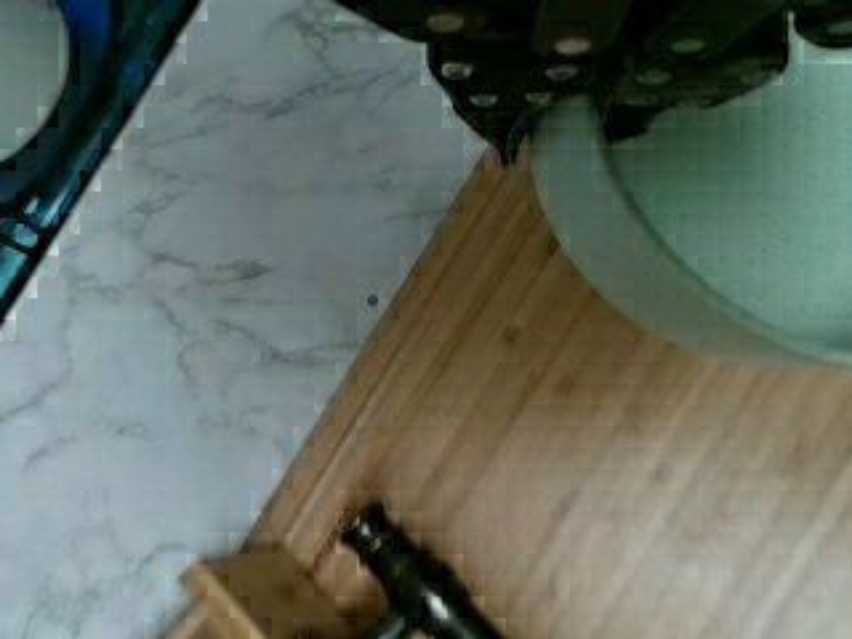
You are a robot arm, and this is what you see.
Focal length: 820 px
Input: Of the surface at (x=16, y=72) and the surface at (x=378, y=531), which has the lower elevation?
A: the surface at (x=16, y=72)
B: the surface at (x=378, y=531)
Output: A: the surface at (x=16, y=72)
